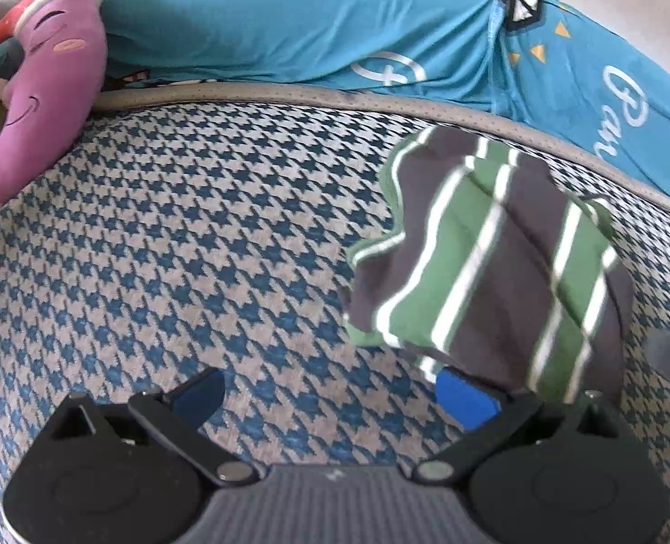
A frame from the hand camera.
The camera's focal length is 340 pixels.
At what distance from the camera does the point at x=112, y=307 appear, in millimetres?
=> ~199 millimetres
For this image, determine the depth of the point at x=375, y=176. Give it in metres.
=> ~0.262 metres
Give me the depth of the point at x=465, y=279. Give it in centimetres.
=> ~13.9 centimetres
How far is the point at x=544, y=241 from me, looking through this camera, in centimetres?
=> ~15.3 centimetres
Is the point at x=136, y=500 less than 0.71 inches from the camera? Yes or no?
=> no
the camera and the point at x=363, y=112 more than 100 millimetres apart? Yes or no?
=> yes
